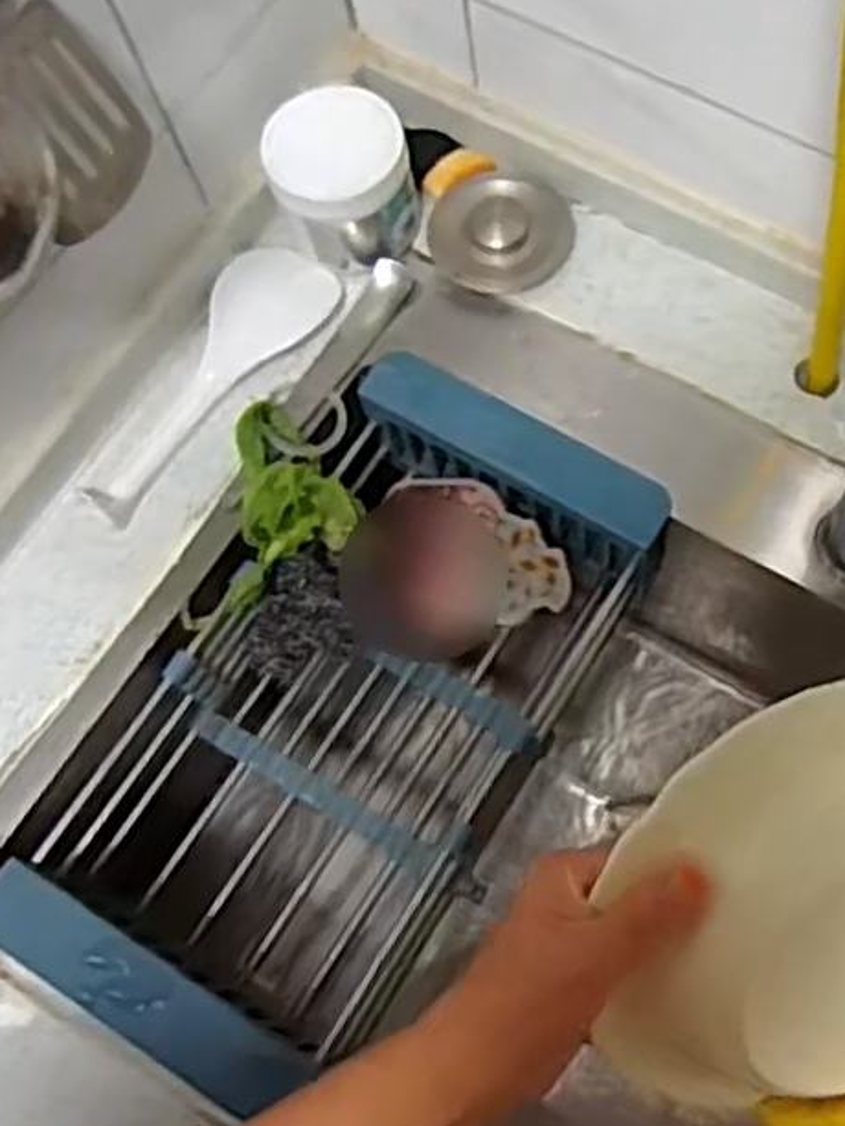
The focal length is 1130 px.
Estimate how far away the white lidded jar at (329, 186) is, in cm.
65.7
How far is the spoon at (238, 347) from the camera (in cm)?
65.1
